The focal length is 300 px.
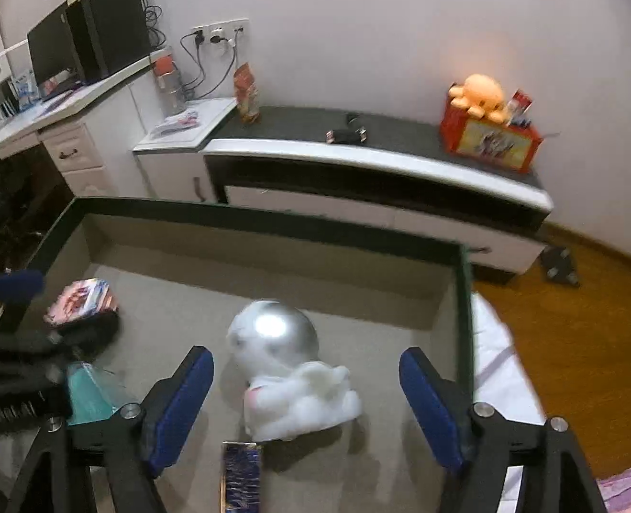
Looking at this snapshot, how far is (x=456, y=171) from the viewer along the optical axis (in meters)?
0.803

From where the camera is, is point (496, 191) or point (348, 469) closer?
point (348, 469)

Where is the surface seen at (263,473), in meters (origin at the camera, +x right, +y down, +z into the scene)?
(-0.026, 0.110, 0.118)

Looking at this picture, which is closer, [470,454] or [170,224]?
[470,454]

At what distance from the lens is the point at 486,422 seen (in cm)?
6.3

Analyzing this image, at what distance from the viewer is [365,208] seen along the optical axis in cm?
91.9

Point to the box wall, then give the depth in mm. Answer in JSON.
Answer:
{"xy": [462, 311], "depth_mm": 123}

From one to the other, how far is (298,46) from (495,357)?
1.104 m

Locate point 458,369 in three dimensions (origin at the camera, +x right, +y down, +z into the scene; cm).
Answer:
(6.3, 4.8, 11.1)

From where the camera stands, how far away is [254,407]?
0.331 ft

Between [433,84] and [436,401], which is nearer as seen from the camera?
[436,401]

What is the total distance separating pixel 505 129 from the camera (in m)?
0.741

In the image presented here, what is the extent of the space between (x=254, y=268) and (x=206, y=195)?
93.9cm

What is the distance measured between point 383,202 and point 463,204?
26.9 centimetres

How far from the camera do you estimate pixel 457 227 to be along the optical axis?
0.883 metres

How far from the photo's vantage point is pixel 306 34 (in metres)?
0.830

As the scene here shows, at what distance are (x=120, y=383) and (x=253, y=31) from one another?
1.150 meters

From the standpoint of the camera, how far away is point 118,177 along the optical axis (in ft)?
2.797
